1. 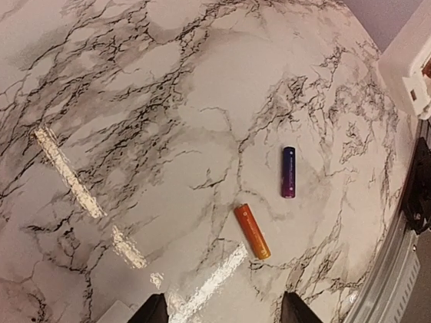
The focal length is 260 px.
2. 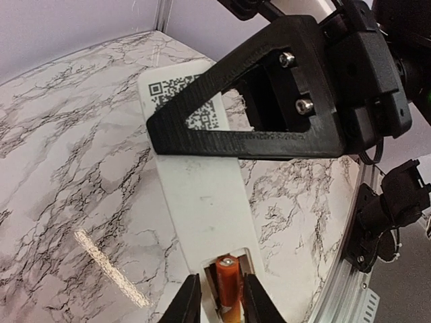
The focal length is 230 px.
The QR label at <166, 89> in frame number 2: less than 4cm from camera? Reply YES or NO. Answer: NO
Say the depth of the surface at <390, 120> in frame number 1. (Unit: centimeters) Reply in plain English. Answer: Seen from the camera, the surface at <390, 120> in frame number 1 lies at a depth of 34.4cm.
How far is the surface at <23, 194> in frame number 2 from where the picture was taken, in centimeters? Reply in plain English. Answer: From where the picture was taken, the surface at <23, 194> in frame number 2 is about 22.7cm away.
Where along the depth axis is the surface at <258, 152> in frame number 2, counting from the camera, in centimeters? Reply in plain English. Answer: From where the picture was taken, the surface at <258, 152> in frame number 2 is about 8.8cm away.
